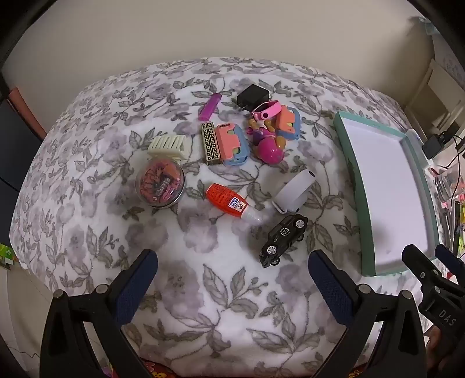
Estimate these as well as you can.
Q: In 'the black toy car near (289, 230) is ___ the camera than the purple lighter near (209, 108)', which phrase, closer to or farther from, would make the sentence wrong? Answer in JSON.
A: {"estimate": "farther from"}
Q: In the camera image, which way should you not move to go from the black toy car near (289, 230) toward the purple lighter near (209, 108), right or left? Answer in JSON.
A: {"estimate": "right"}
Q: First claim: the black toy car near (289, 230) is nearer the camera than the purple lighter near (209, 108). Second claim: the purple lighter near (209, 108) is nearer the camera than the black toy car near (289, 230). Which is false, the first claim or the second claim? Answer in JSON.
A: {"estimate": "the second claim"}
